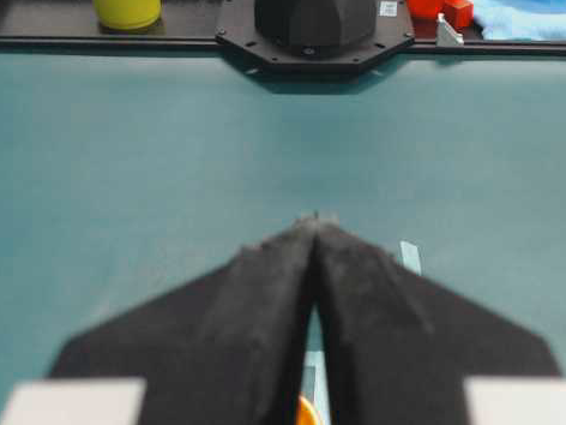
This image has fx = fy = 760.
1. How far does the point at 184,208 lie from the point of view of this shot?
The camera is 0.598 metres from the point at 184,208.
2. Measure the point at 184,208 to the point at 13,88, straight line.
About 0.285 metres.
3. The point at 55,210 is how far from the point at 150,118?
I get 0.164 metres.
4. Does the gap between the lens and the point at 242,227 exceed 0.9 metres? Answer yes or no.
no
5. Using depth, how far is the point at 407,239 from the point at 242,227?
About 0.123 metres, straight-line.
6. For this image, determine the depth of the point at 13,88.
Approximately 0.771 metres.
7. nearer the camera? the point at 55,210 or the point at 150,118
The point at 55,210 is closer.
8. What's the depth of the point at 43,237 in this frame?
Maybe 0.566 metres.
